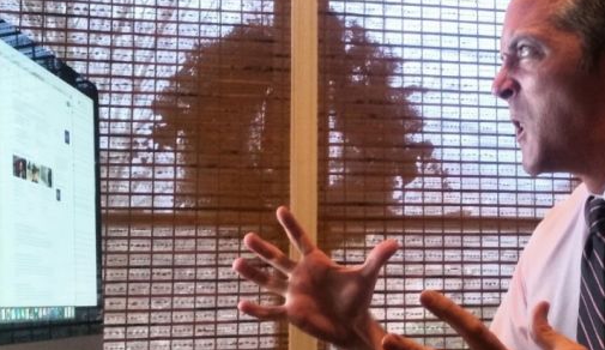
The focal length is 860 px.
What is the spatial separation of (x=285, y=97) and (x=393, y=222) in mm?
449

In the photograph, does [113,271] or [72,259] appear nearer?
[72,259]

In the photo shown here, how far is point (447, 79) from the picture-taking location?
2.45m

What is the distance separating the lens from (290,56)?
2.35m

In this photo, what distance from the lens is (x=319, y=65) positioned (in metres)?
2.37

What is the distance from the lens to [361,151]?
2368mm

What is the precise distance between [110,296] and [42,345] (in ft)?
3.01

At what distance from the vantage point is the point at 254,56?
2.35 m

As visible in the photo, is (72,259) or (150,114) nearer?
(72,259)

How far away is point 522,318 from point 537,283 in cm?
7

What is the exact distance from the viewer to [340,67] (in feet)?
7.82

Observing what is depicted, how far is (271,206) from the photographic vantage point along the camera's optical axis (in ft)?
7.57

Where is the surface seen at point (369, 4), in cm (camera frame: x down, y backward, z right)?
(-48, -243, 19)

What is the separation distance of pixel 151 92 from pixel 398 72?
67 centimetres

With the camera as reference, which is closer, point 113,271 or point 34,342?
point 34,342

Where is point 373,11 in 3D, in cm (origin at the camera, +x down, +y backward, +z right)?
(-46, -243, 20)

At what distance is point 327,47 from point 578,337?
4.29ft

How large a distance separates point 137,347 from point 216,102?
0.66 m

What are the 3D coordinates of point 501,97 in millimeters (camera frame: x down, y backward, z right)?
(-138, -1524, 354)

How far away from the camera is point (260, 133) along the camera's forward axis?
232 centimetres

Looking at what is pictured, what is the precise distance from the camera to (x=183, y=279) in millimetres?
2263
